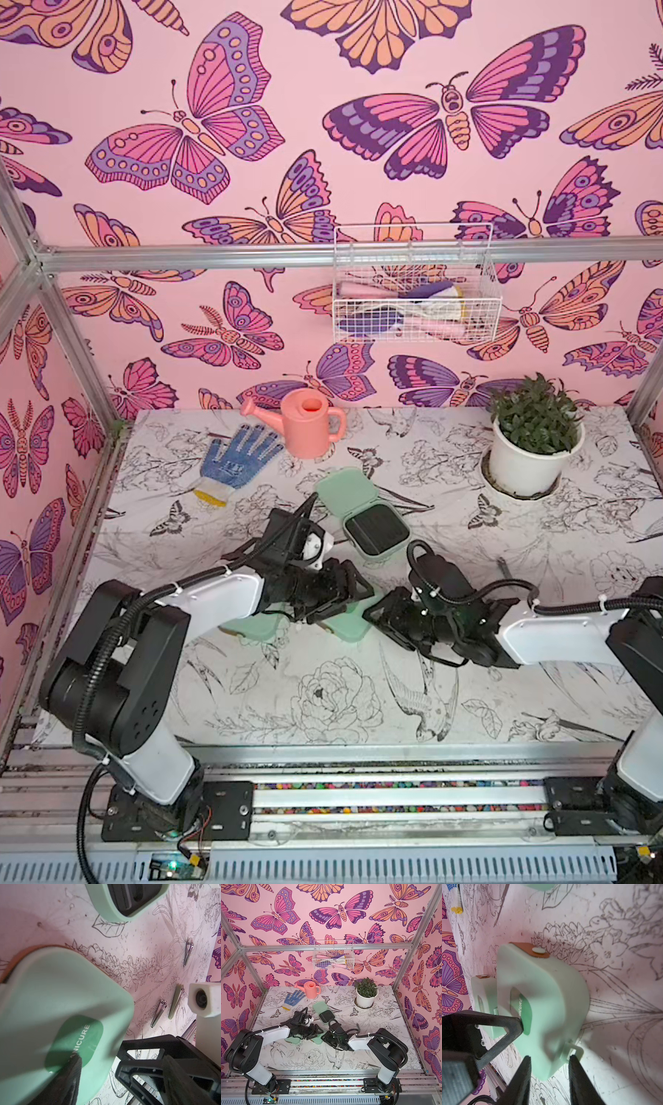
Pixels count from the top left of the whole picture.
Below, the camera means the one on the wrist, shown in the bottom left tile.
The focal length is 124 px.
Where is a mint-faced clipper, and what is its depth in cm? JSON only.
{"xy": [176, 1002], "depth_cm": 29.1}
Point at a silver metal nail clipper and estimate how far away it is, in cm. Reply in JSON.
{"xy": [159, 1013], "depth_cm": 23.6}
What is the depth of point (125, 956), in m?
0.139
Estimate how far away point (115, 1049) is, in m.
0.125
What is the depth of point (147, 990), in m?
0.195
